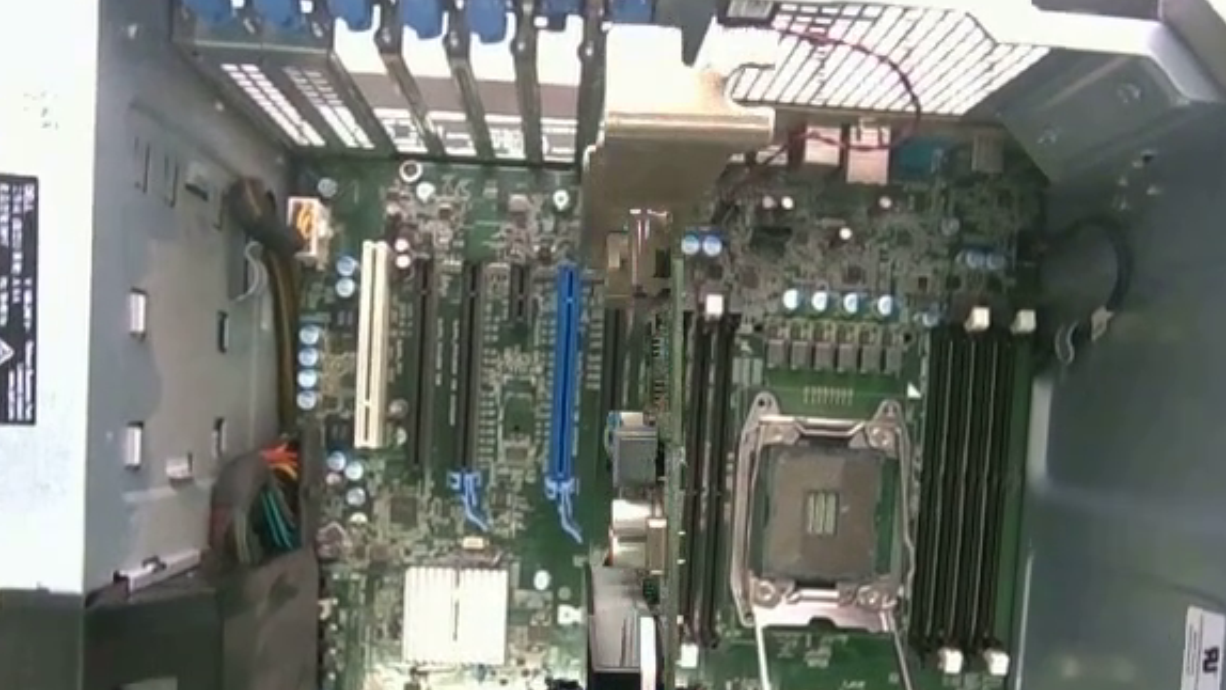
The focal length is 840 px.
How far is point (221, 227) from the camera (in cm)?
29.6
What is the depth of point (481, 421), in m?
0.365
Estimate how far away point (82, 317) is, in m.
0.217
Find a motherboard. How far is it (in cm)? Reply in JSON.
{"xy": [460, 614], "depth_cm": 36.4}
